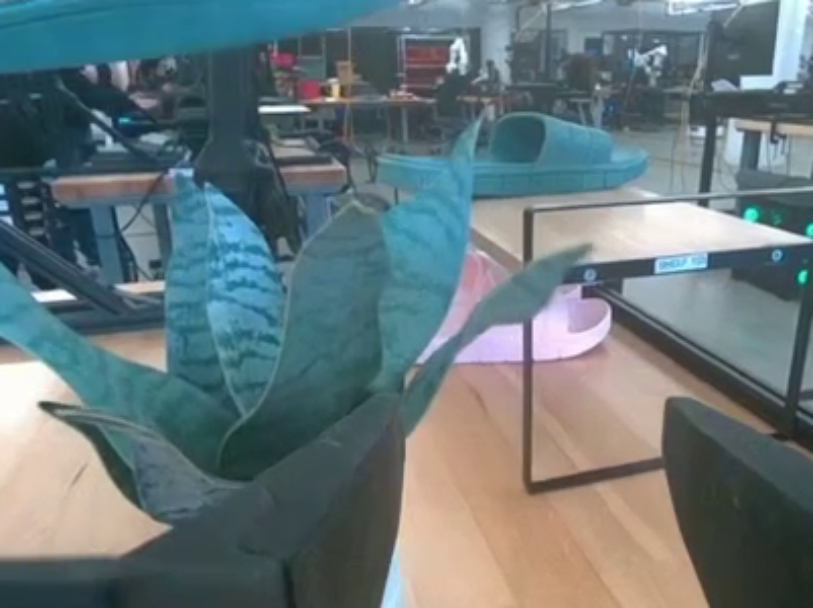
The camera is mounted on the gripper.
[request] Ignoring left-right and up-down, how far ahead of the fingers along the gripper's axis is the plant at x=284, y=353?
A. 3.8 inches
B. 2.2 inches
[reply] B. 2.2 inches
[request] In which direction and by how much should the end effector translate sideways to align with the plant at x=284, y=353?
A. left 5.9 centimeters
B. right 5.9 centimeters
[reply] A. left 5.9 centimeters
